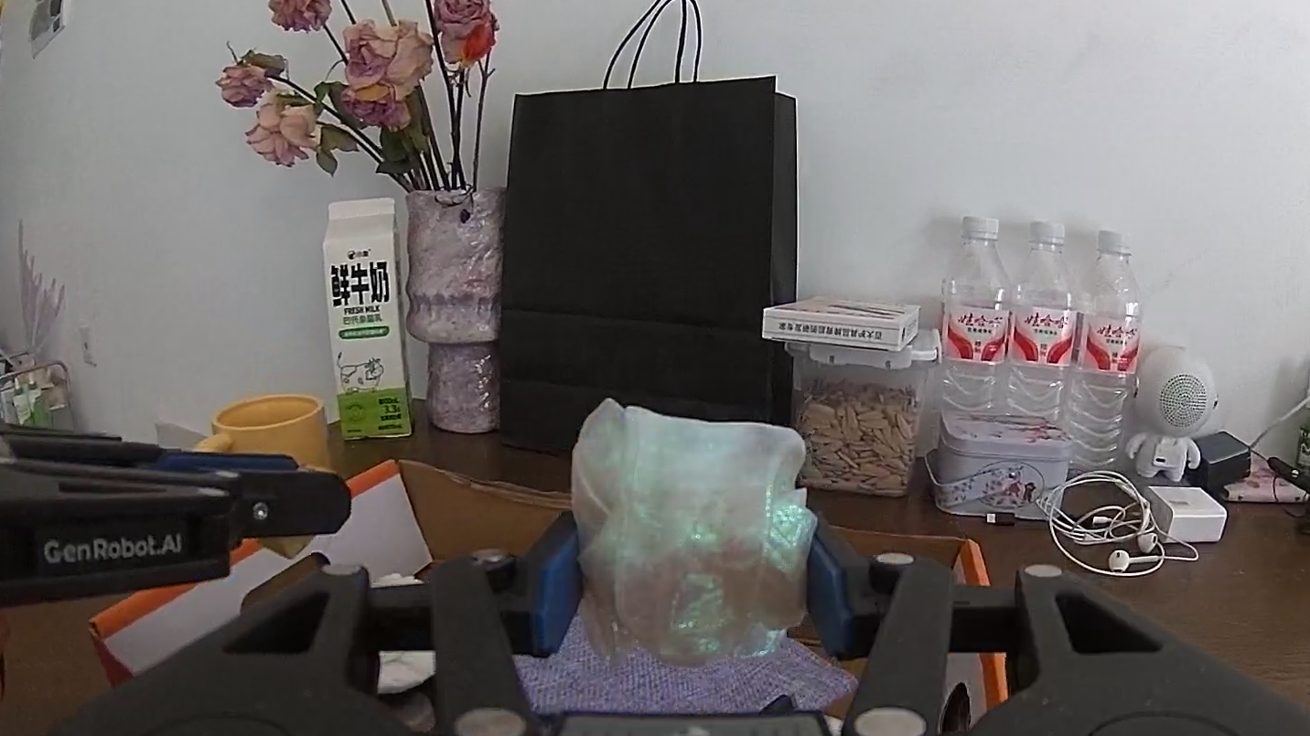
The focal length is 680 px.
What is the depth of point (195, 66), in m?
0.84
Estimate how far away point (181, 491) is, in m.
0.10
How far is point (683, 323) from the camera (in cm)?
54.5
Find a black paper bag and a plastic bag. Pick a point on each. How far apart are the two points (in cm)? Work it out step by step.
Black paper bag: at (653, 203), depth ≈ 53.8 cm
Plastic bag: at (693, 517), depth ≈ 12.0 cm
Difference in the image plane ≈ 16.2 cm
Depth difference = 53.8 − 12.0 = 41.8 cm
Straight-line distance = √(difference in the image plane² + depth difference²) = √(16.2² + 41.8²) = 44.8 cm
